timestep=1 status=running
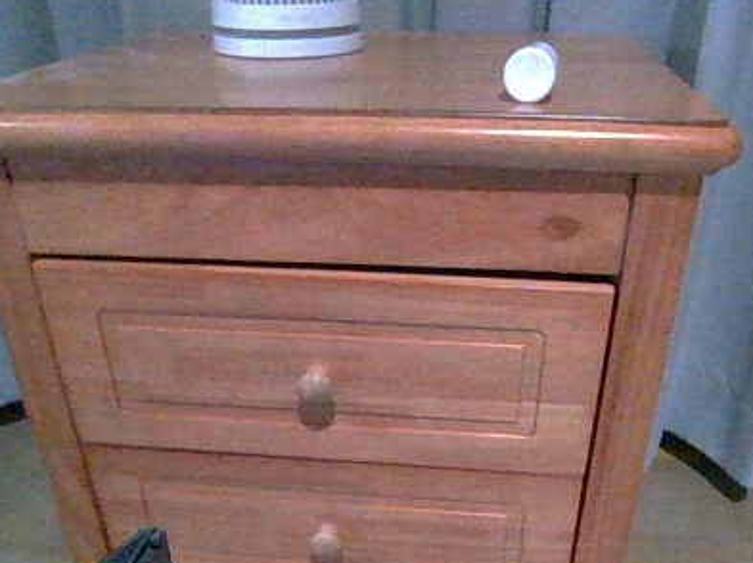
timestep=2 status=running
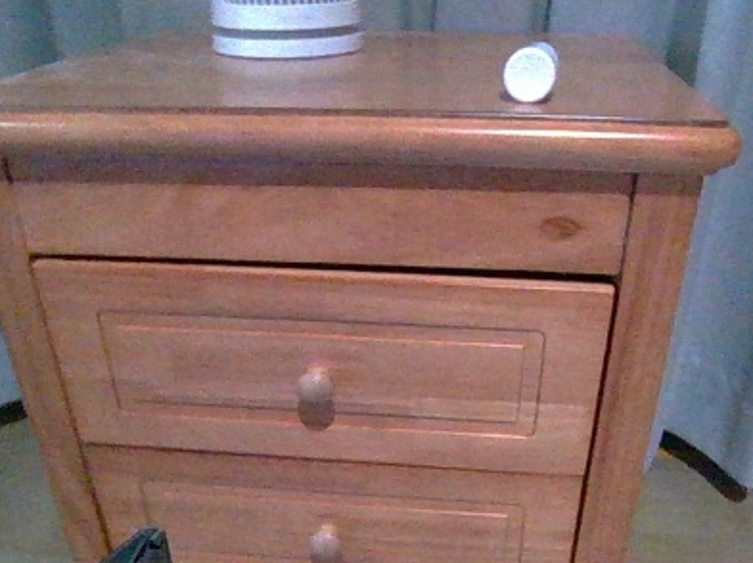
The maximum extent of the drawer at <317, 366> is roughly 37.0 cm.
